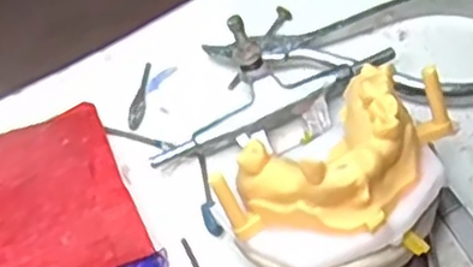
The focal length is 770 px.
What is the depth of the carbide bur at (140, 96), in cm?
31.1
